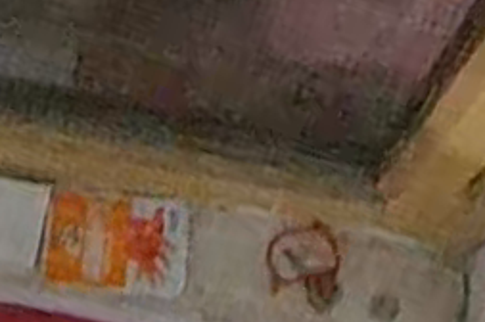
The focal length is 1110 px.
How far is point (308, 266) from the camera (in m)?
0.767
